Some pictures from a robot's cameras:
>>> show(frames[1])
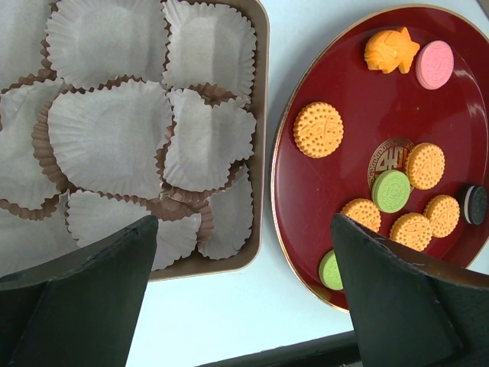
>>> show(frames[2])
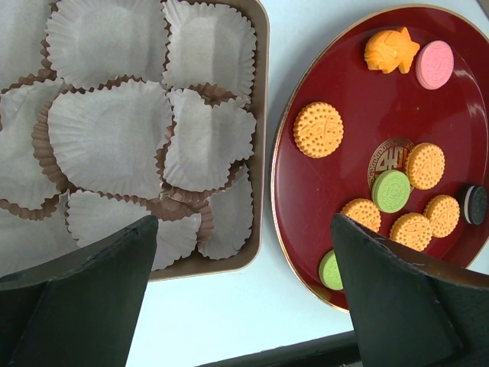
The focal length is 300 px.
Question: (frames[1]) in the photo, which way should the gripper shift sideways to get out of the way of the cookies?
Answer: Left

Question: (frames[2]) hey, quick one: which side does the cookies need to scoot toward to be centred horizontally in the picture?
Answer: Left

